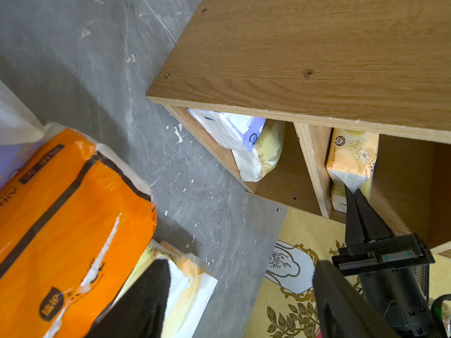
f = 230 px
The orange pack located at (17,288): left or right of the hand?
Left.
